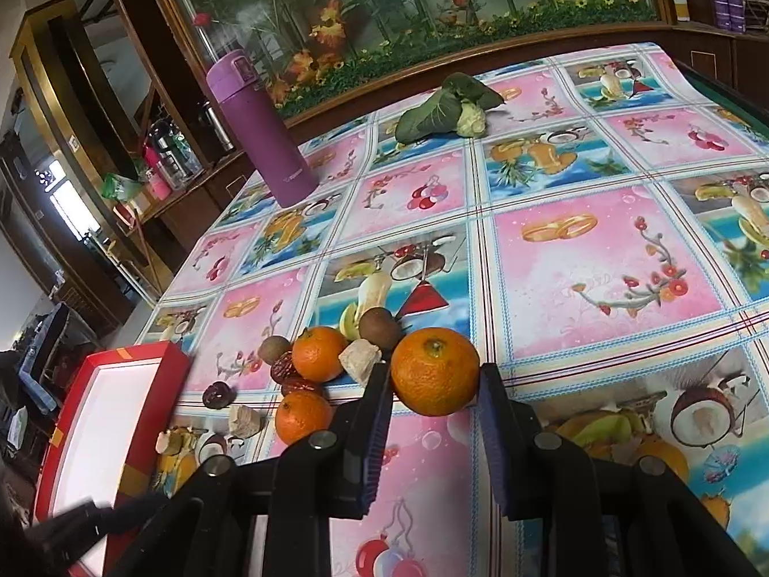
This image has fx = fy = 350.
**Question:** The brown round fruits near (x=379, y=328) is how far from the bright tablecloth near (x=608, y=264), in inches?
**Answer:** 5.5 inches

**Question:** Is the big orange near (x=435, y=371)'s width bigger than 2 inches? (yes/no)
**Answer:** no

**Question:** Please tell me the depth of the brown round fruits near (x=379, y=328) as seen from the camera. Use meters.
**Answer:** 0.197 meters

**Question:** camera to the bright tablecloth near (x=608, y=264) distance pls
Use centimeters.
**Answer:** 19.3 centimeters

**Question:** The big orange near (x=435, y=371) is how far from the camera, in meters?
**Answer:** 0.110 meters

